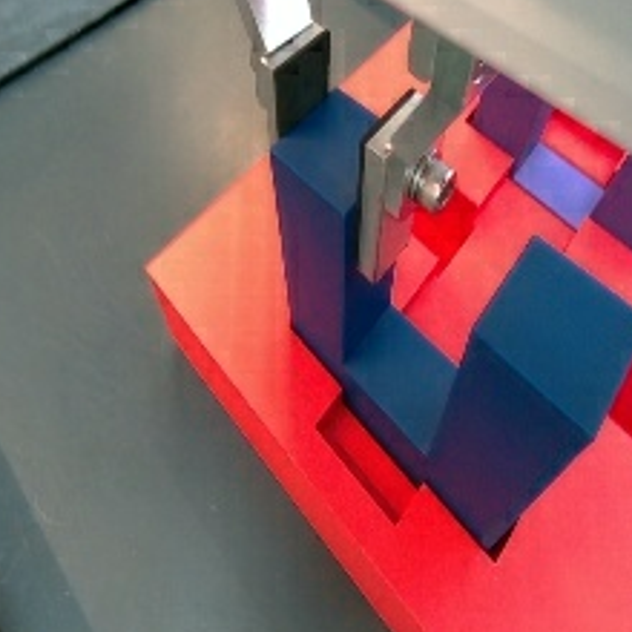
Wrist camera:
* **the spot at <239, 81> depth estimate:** 33 centimetres
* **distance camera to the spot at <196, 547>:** 21 centimetres
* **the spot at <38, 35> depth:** 33 centimetres
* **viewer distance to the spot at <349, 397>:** 19 centimetres
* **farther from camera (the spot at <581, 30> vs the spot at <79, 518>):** The spot at <79, 518>
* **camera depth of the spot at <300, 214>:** 14 centimetres
